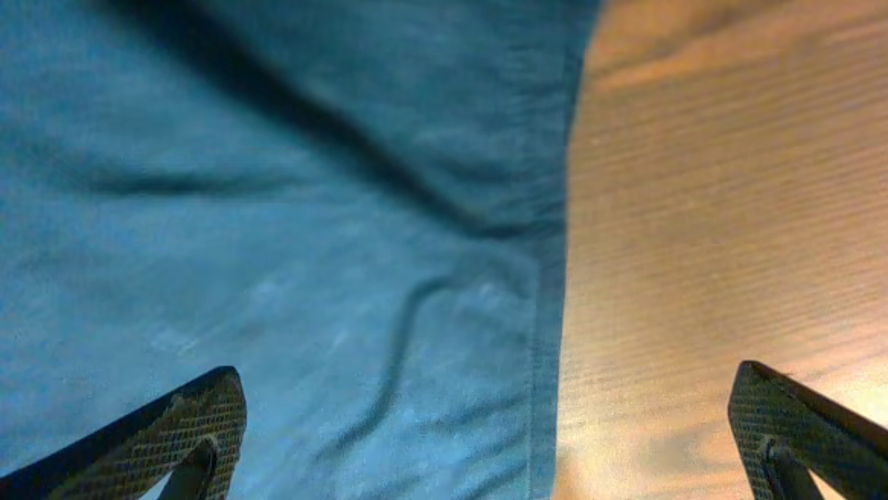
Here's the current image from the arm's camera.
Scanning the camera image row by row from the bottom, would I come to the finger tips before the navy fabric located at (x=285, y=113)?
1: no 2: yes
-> 2
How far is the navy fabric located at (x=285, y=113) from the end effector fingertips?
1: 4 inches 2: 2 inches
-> 1
